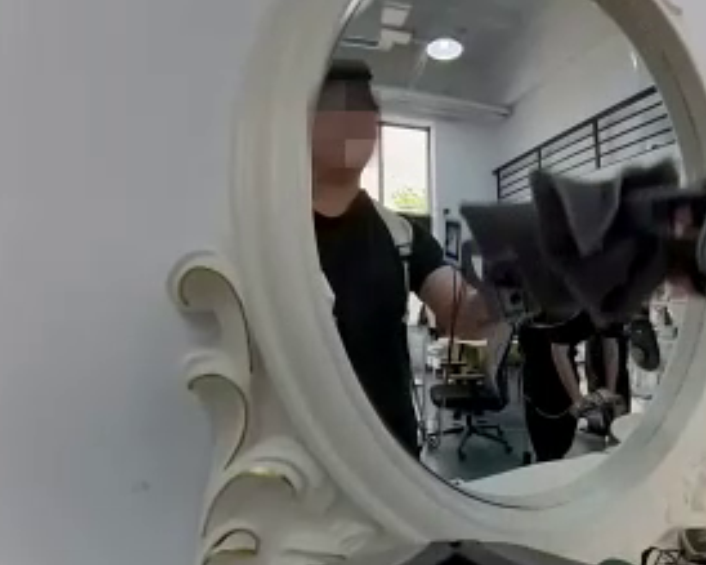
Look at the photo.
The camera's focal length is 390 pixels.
> Let me know the depth of the spot at [302, 416].
Approx. 23.5 centimeters
> Estimate how far from the lens the spot at [253, 486] is.
Approx. 23.5 centimeters
> From this vantage point, how far off is the spot at [212, 406]?
Approx. 26.8 centimeters
> The spot at [609, 60] or the spot at [143, 285], which one's closer?
The spot at [143, 285]
> How far away from the viewer does the spot at [678, 499] sit?
Approx. 29.9 centimeters
> depth of the spot at [140, 509]
Approx. 25.5 centimeters
> Give me the direct distance from the spot at [140, 509] to the spot at [678, 499].
Approx. 54.6 centimeters
